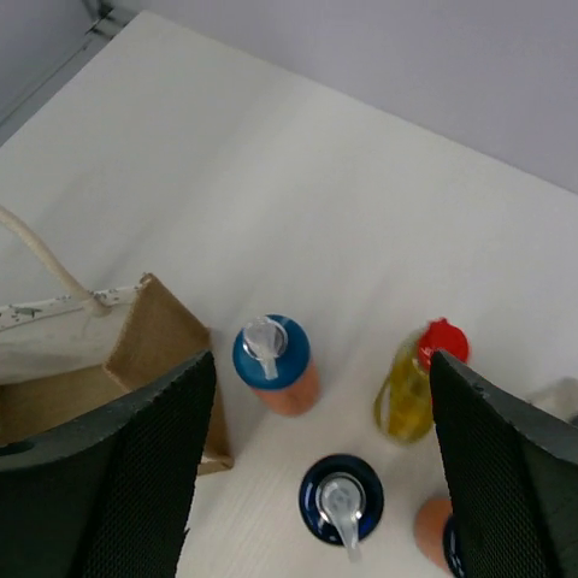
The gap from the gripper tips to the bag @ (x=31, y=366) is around 385 mm.
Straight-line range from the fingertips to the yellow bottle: 186 mm.
